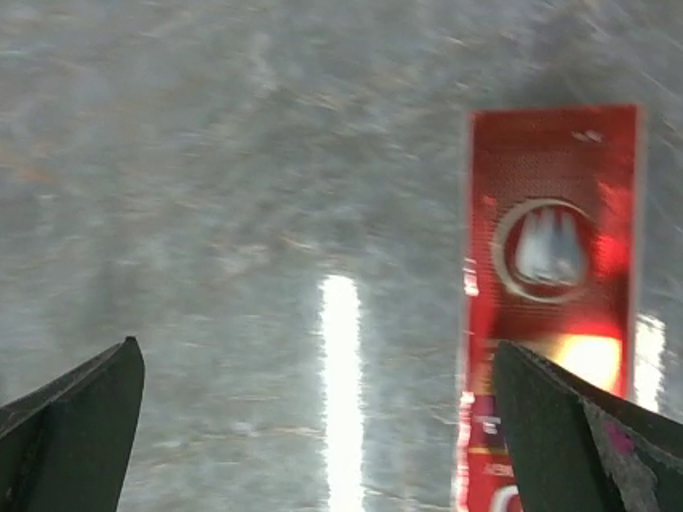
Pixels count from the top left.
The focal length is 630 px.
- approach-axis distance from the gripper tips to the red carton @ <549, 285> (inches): 2
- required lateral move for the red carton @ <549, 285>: right
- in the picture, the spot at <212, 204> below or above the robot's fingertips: above
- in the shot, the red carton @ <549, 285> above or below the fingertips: above
